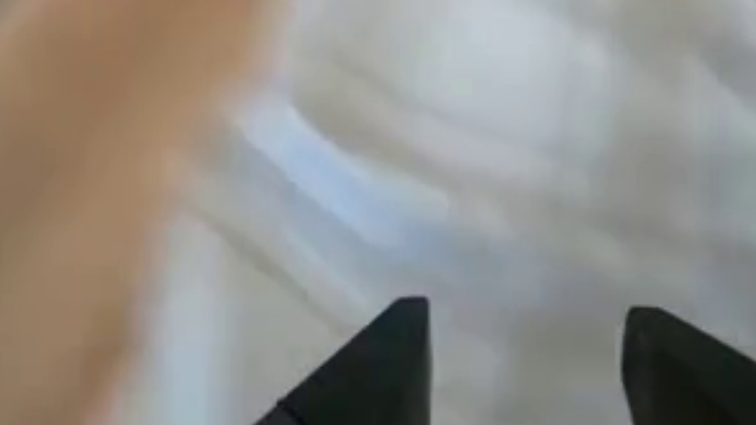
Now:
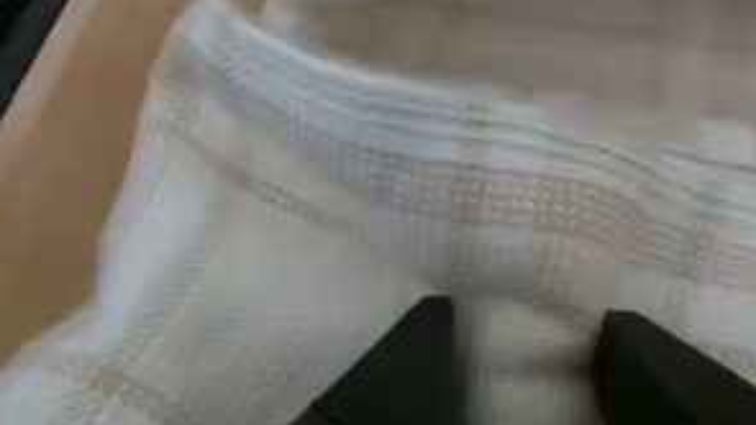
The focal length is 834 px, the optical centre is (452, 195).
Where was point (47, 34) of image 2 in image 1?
out of view
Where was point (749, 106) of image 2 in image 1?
[556, 257]
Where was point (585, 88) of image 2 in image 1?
[445, 199]
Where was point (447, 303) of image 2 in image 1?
on the gripper
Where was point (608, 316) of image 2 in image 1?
on the gripper
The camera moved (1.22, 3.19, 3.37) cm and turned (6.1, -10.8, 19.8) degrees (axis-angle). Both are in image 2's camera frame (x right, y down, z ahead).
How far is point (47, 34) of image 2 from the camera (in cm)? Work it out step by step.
Same point in image 1: out of view, so can't triangulate
Depth ≈ 16.0 cm
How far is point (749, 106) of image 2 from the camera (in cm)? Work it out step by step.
Same point in image 1: (556, 257)
Lens distortion: small
With the camera's turn undone = (556, 257) rotated by (-6.1, 10.8, -19.8) degrees = (752, 281)
Parallax in y = 281 - 106 = 175 px
Pixels from centre = 281 - 195 = 86 px
Depth = (focal length · move down - pixels from centre · move ahead) / parallax = (834 · 3.19 - 86 · 3.37) / 175 = (2660.46 - 289.82) / 175 = 2370.64 / 175 = 13.5 cm
